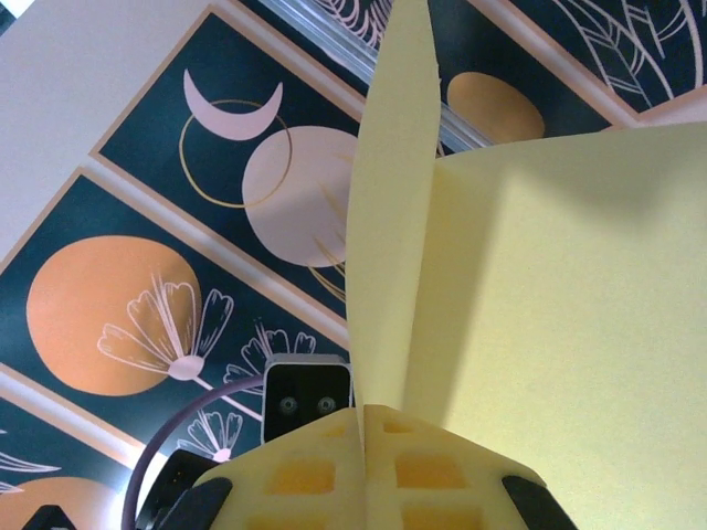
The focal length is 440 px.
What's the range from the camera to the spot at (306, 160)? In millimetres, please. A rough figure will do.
~765 millimeters
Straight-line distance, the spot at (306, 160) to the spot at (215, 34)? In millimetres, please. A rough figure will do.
~250 millimeters
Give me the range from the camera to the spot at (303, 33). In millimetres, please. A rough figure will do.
~751 millimeters
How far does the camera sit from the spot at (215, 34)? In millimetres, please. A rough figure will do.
~716 millimeters
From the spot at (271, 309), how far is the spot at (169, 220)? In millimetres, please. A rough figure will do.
~222 millimeters
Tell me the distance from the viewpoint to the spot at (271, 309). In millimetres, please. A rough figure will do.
~749 millimeters
